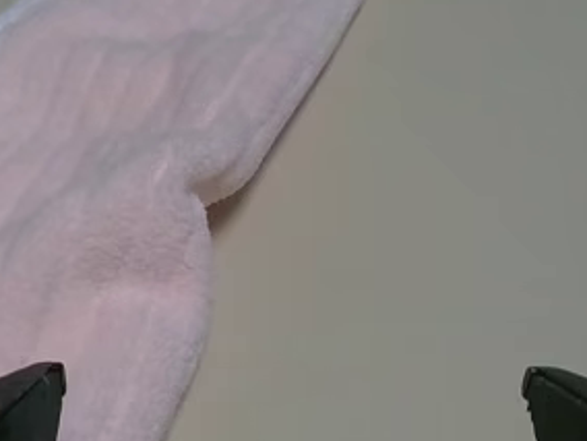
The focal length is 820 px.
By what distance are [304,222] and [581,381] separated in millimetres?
131

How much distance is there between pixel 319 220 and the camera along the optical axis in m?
0.24

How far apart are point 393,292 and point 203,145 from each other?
0.06 metres

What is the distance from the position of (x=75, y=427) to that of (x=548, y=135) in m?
0.17

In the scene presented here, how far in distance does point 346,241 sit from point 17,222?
0.299 ft

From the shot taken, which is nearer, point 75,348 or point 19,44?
point 75,348

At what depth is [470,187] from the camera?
248 mm

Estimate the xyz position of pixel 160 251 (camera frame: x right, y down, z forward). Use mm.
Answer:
(-33, 8, 201)

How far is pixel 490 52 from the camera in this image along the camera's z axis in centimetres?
30.2

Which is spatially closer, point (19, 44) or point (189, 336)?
point (189, 336)

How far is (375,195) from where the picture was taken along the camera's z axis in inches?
9.64

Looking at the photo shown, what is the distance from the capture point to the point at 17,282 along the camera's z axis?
0.19 meters

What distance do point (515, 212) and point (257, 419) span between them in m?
0.10

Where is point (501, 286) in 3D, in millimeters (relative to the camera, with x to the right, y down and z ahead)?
(54, 18, 219)

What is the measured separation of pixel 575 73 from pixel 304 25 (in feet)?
0.31

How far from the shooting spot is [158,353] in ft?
0.62

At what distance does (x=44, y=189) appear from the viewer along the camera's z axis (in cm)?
23.4

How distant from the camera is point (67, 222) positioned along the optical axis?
0.20 m

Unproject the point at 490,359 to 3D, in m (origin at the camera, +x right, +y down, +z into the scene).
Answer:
(0.048, 0.034, 0.202)

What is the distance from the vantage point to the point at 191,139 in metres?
0.22
